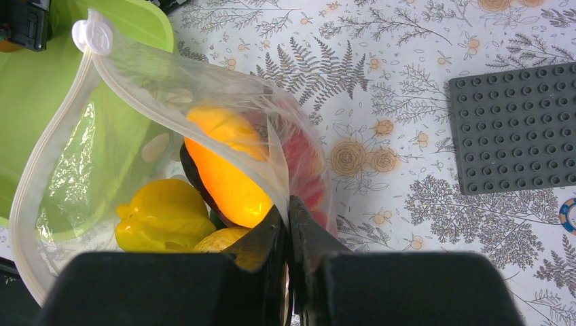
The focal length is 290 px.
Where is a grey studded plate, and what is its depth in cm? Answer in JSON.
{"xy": [516, 128], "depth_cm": 30.6}
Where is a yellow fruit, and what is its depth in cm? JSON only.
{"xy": [163, 214], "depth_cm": 20.7}
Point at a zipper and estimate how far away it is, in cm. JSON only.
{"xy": [42, 139], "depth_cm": 15.4}
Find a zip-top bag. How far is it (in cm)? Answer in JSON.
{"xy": [75, 156], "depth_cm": 17.0}
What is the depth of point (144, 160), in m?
0.221
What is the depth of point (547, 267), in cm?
30.0
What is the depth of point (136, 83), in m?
0.145
